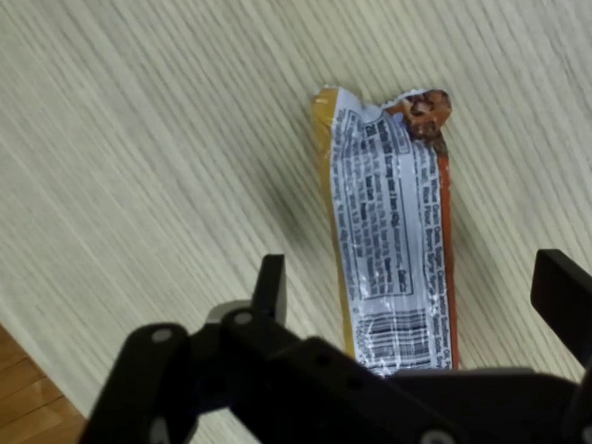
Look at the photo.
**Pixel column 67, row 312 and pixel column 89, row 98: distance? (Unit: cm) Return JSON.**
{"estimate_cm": 9.3}

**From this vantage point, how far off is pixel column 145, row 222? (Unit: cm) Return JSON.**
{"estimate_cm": 19.3}

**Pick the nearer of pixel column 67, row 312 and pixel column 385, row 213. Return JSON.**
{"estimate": "pixel column 385, row 213"}

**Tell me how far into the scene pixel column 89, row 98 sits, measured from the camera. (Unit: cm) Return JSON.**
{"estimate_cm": 17.9}

